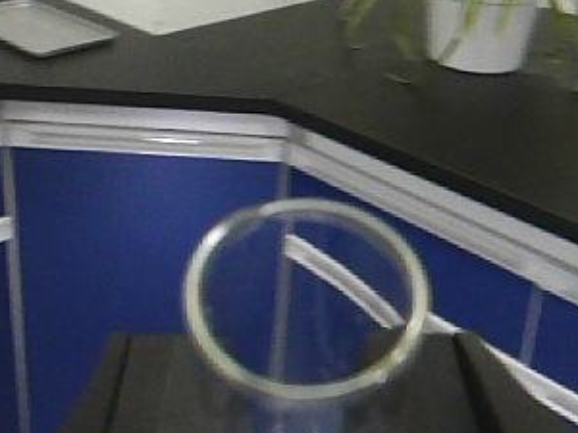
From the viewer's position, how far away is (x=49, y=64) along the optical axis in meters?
1.27

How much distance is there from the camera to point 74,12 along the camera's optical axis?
4.841 feet

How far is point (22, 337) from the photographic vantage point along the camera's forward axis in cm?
140.6

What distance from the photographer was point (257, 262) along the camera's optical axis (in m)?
0.10

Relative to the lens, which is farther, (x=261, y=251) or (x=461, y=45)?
(x=461, y=45)

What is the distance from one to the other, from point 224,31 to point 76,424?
138.3 centimetres

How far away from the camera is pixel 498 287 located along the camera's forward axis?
109.9 centimetres

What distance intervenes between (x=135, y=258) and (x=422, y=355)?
125.8 centimetres

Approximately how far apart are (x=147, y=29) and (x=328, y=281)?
4.475 ft

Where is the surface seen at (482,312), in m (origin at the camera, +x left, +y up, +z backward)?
(-0.226, -0.112, -1.127)

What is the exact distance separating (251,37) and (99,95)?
30.9 centimetres

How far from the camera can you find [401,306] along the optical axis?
8.9cm

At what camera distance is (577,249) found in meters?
0.99

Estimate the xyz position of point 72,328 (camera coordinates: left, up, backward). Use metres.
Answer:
(0.315, -0.162, -1.403)

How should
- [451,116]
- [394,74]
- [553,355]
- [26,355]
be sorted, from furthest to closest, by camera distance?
1. [26,355]
2. [394,74]
3. [451,116]
4. [553,355]

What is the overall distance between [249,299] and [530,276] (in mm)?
1000

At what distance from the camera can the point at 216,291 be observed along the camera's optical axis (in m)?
0.09

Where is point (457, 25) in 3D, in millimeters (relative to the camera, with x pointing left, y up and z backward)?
(-237, 269, -1327)

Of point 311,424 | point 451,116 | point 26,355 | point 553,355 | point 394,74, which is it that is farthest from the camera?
point 26,355

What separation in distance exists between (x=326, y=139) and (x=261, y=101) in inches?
3.85

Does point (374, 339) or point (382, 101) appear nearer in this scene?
point (374, 339)

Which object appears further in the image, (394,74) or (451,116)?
(394,74)

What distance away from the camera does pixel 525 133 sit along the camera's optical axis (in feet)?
3.82
